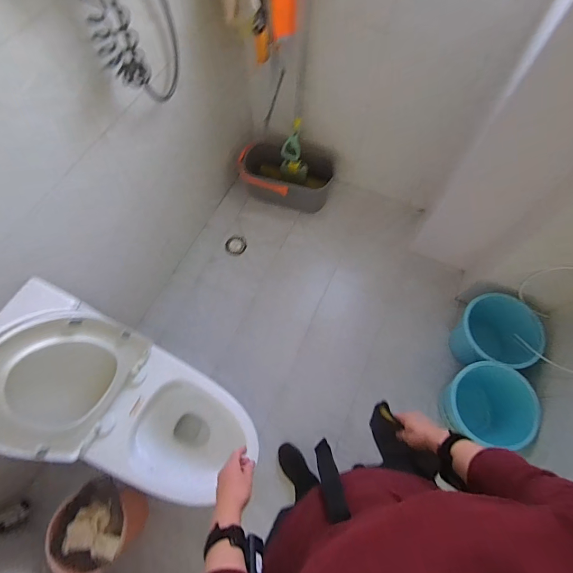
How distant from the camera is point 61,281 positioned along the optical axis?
1.083 metres

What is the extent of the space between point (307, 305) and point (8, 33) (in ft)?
4.044

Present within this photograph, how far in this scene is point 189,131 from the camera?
4.498 ft

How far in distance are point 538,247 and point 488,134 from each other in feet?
1.461

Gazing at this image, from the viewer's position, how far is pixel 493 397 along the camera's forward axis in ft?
3.842

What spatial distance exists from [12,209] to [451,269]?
1595 millimetres

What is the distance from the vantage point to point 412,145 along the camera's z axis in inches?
56.84

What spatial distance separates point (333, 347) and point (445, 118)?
100.7 centimetres

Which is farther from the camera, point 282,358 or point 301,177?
point 301,177

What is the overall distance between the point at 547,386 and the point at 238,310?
3.910ft

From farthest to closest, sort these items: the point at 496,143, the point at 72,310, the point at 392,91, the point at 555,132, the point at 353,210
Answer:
the point at 353,210 > the point at 392,91 > the point at 496,143 > the point at 555,132 > the point at 72,310

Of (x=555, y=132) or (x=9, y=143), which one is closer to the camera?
(x=9, y=143)

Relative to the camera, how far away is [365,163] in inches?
62.55

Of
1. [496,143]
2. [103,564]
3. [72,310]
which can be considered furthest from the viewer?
[496,143]

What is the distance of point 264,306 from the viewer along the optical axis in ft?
5.007

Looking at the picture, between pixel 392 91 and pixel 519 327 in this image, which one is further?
pixel 392 91

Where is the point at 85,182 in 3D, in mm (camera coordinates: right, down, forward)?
(-599, -311, 1019)

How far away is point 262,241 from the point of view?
1.650 meters

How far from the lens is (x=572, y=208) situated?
109.9 centimetres

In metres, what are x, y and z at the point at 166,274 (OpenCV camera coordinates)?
(-0.537, -0.056, 1.534)

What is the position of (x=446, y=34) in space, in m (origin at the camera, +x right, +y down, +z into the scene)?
(0.531, -0.835, 1.132)

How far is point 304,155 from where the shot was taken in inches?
66.28

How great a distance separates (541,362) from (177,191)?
4.997 feet
